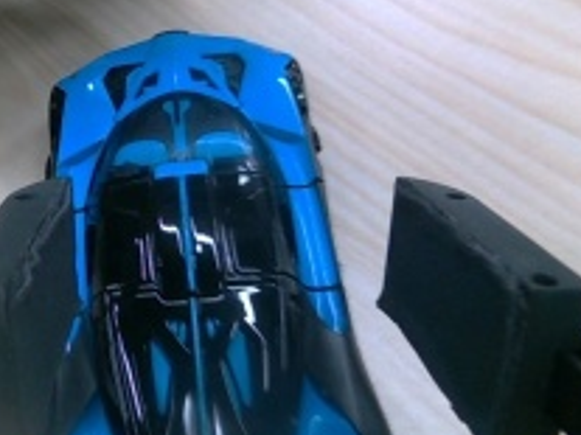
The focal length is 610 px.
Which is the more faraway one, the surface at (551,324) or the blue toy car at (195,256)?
That's the blue toy car at (195,256).
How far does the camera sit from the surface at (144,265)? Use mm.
It's 118 millimeters away.
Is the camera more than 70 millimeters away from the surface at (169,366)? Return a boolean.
True
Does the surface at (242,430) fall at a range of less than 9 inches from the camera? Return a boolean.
True
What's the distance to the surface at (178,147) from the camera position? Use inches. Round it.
Roughly 6 inches from the viewpoint.
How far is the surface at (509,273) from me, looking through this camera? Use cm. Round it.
Roughly 8 centimeters from the viewpoint.
